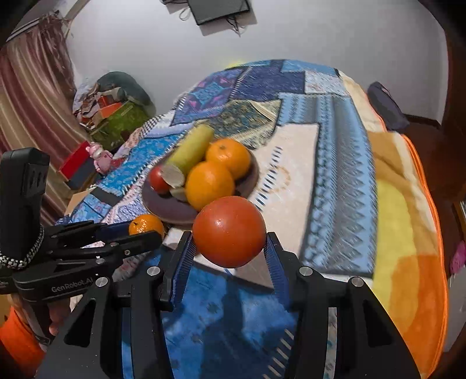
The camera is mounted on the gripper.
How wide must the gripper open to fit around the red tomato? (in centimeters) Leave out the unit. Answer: 4.4
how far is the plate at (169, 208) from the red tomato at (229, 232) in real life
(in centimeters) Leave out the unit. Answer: 18.6
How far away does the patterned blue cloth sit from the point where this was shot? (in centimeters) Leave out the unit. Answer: 23.9
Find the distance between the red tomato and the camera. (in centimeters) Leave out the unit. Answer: 9.6
